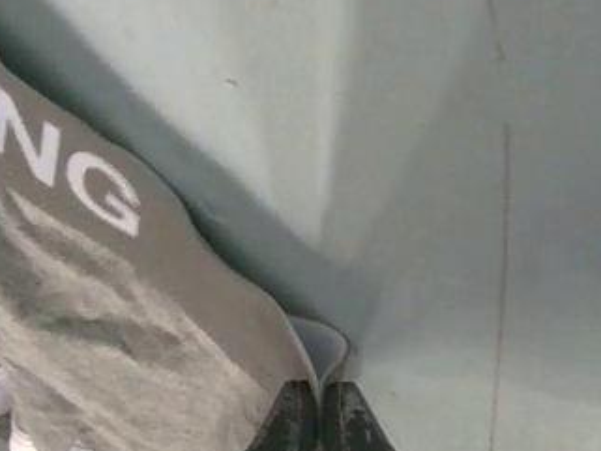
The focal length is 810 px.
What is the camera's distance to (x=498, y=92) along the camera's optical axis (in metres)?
0.102

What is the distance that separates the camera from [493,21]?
0.320 ft

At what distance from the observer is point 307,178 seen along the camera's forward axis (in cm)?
13.5

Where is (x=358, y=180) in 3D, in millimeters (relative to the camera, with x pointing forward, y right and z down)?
(127, 9, -7)

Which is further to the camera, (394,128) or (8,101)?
(8,101)

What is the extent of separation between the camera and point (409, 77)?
11.0 centimetres

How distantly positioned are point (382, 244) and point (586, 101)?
45 millimetres

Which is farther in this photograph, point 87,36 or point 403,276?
point 87,36

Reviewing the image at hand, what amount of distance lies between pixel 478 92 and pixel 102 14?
0.259 feet

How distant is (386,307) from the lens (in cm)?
13.8

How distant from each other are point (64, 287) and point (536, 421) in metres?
0.113

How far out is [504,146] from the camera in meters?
0.105

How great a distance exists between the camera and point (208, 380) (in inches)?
6.87

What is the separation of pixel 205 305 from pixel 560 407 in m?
0.073

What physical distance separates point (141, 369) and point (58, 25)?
7.6cm

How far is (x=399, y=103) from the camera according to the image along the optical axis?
0.373ft

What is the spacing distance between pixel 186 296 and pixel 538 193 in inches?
3.21

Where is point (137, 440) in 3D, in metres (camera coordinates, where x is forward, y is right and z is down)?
(0.205, -0.042, 0.056)

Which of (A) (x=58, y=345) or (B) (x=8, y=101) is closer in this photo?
(B) (x=8, y=101)

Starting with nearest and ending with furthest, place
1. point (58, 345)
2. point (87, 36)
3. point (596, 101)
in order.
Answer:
point (596, 101) → point (87, 36) → point (58, 345)

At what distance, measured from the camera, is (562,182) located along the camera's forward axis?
0.334 ft

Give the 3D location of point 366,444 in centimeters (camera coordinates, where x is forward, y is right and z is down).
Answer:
(10.6, 0.9, 3.0)

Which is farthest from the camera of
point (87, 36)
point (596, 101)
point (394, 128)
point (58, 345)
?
point (58, 345)
